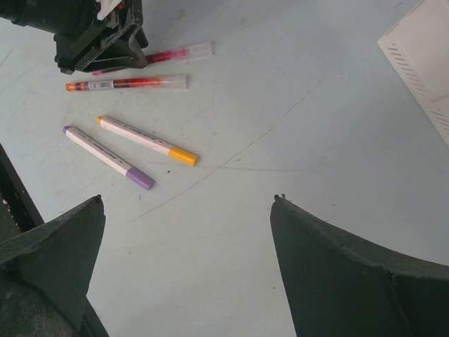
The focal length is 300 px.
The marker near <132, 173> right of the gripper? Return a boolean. False
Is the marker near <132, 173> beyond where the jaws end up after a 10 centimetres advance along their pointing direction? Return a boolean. True
